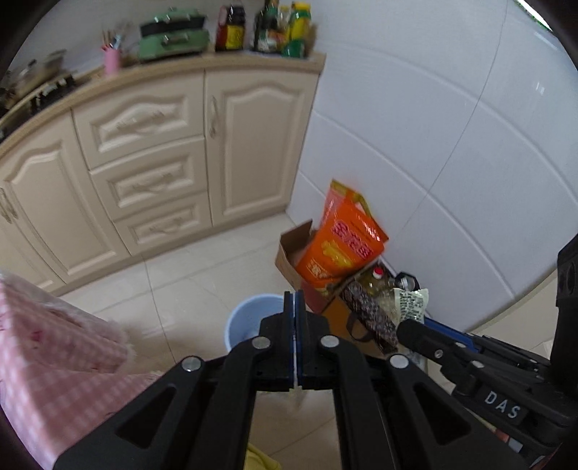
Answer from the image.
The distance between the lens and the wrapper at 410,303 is 14.3 cm.
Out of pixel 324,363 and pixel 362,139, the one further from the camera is pixel 362,139.
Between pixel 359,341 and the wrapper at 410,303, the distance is 46.4 cm.
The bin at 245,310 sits 62.2 cm from the camera.
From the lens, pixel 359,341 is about 53.7 cm away.
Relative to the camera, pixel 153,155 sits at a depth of 56.1 cm.
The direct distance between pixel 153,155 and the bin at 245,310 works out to 56.1 cm.
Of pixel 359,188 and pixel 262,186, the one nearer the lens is pixel 359,188.
